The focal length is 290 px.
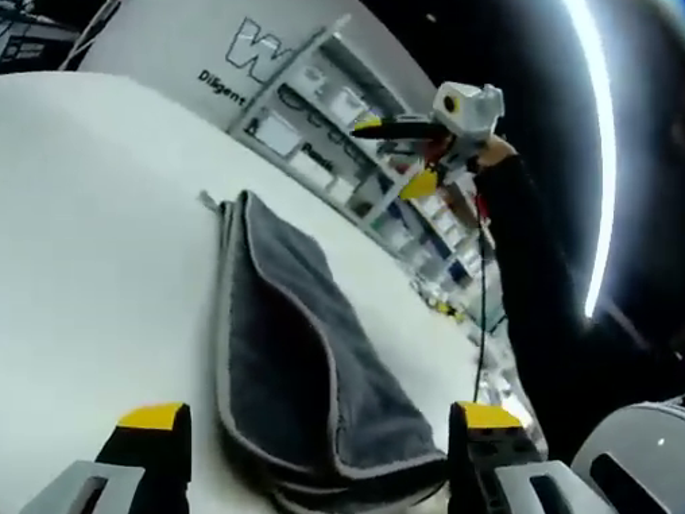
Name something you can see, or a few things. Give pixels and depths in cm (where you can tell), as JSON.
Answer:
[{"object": "grey towel", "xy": [291, 350], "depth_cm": 17.7}, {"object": "white tabletop", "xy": [27, 269]}]

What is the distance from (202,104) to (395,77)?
2.01 metres

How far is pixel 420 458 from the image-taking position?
15.4cm

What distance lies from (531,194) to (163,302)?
0.45 meters

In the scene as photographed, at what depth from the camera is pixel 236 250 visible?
0.26 m

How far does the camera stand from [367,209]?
345.2 cm

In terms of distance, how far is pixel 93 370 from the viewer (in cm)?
8.7

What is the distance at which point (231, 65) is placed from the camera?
204.4 cm

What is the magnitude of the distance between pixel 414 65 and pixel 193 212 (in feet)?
10.99

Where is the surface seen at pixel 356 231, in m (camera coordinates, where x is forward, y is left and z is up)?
(1.354, -0.067, 0.121)

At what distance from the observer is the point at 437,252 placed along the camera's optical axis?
4.21 metres

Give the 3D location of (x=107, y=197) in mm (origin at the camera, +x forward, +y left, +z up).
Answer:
(186, 204, 58)

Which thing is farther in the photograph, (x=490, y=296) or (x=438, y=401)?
(x=490, y=296)

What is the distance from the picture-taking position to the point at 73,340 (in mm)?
87

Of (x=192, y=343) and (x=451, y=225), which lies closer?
(x=192, y=343)

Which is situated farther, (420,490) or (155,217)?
(155,217)

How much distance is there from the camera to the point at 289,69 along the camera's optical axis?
177.8 centimetres

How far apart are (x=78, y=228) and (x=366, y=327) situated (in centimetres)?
37.2
